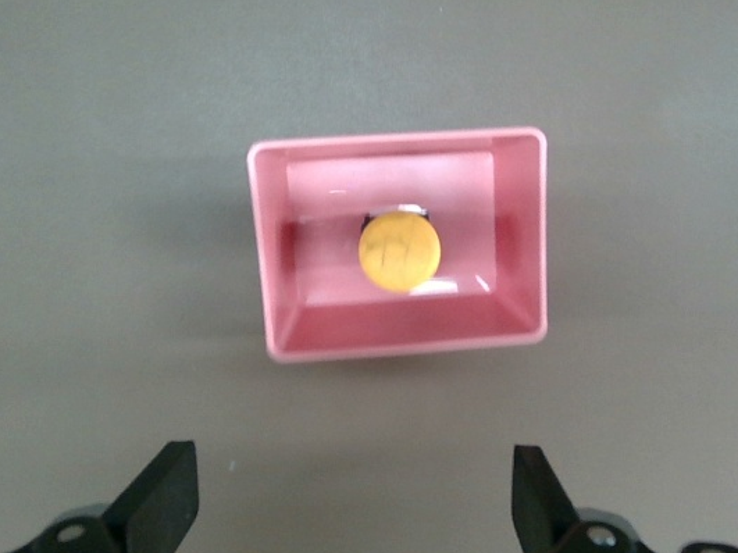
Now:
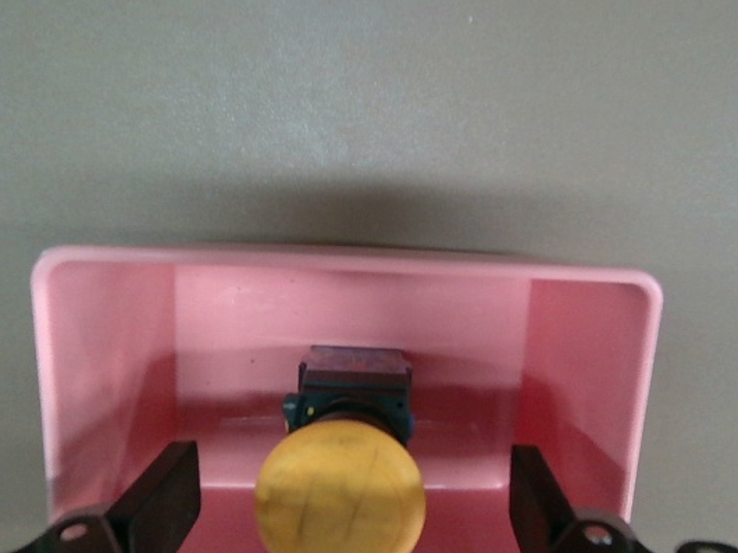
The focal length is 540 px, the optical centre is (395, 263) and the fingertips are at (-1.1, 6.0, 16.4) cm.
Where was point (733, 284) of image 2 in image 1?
[616, 152]
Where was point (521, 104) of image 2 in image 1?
[476, 56]
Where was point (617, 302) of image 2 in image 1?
[527, 150]
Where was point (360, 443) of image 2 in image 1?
[405, 217]
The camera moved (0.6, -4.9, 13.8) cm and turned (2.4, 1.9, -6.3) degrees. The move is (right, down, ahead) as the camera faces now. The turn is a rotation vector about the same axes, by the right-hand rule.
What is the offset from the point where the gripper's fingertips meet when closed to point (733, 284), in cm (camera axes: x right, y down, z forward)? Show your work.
In image 1: (616, 152)
Lens distortion: small
Corrected for the turn = (616, 152) rotated by (-2.4, -1.9, 6.3) degrees = (603, 200)
Parallax in x = 603 - 733 = -130 px
Pixels from centre = 603 - 395 = 208 px
Depth = (focal length * move right - pixels from centre * move ahead) / parallax = (540 * 0.6 - 208 * 13.8) / (-130) = (324 - 2870.4) / (-130) = -2546.4 / (-130) = 19.6 cm
Right of the camera = (x - centre x) * depth / focal length = (733 - 395) * 19.6 / 540 = 12.3 cm
Down from the camera = (y - centre y) * depth / focal length = (284 - 263) * 19.6 / 540 = 0.8 cm
From the fingertips = (right, down, depth) - fingertips = (12.3, 0.8, 19.6) - (-1.1, 6.0, 16.4) = (13.4, -5.2, 3.2) cm
Between the fingers? no
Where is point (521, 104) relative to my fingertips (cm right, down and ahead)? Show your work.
In image 1: (476, 56)
Lens distortion: small
Corrected for the turn = (476, 56) rotated by (-2.4, -1.9, 6.3) degrees = (477, 91)
Parallax in x = 477 - 521 = -44 px
Pixels from centre = 477 - 395 = 82 px
Depth = (focal length * move right - pixels from centre * move ahead) / parallax = (540 * 0.6 - 82 * 13.8) / (-44) = (324 - 1131.6) / (-44) = -807.6 / (-44) = 18.4 cm
Right of the camera = (x - centre x) * depth / focal length = (521 - 395) * 18.4 / 540 = 4.3 cm
Down from the camera = (y - centre y) * depth / focal length = (104 - 263) * 18.4 / 540 = -5.4 cm
From the fingertips = (right, down, depth) - fingertips = (4.3, -5.4, 18.4) - (-1.1, 6.0, 16.4) = (5.4, -11.4, 2.0) cm
Between the fingers? no
